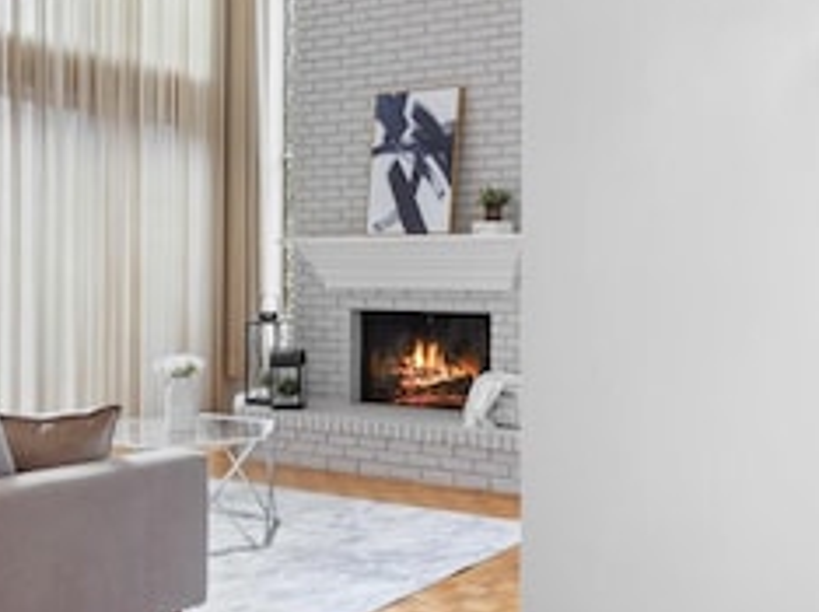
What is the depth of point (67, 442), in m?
2.797
